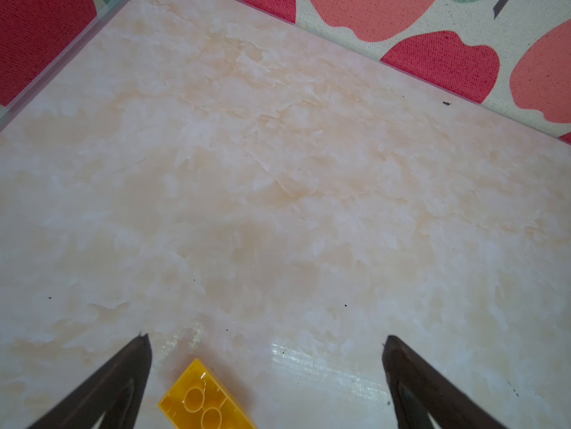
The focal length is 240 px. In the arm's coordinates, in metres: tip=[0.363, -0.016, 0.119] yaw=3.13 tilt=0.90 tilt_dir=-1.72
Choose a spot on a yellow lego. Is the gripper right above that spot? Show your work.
Yellow lego: at (204, 402)
Going straight down, the gripper lands at: (241, 338)
Gap right in the image ≈ -0.025 m
Gap up in the image ≈ -0.033 m
Image right, in the arm's axes = (cos(yaw), sin(yaw)) = (cos(3.13), sin(3.13)) = (-1.000, 0.012)
Image up, in the arm's axes = (-sin(yaw), cos(yaw)) = (-0.012, -1.000)
Move = gap right × image right + gap up × image up = -0.025 × (-1.000, 0.012) + (-0.033) × (-0.012, -1.000) = (0.025, 0.033) m
Target = tip + move = (0.363, -0.016) + (0.025, 0.033) = (0.388, 0.017) m
Length of the move = √(0.025² + 0.033²) = 0.041 m
Lined up (within 0.02 m)? 0.041 ≥ 0.02, so no
